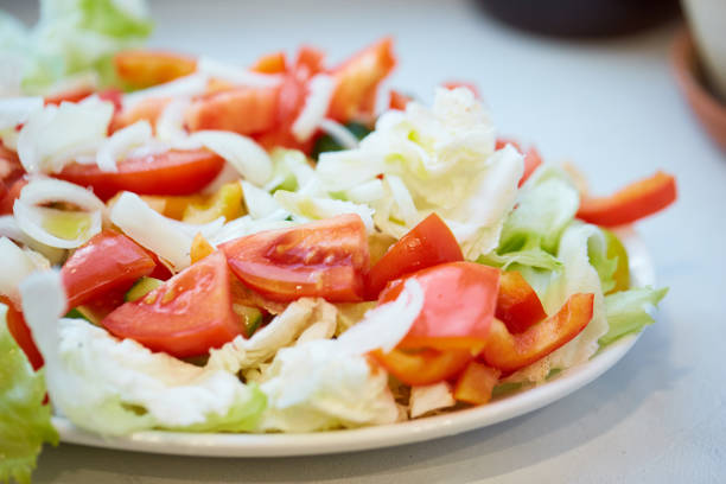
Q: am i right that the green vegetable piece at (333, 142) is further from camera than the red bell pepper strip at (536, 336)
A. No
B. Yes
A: B
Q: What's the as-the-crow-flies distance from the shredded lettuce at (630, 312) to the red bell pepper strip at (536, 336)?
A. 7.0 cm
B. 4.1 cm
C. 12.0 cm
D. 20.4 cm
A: B
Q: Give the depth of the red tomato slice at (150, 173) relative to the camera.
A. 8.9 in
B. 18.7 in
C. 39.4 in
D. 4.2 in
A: B
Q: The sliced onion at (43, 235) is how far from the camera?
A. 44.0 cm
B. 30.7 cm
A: A
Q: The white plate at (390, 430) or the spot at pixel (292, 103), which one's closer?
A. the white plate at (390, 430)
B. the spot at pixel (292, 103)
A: A
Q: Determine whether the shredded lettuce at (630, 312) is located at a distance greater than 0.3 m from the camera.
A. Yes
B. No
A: A
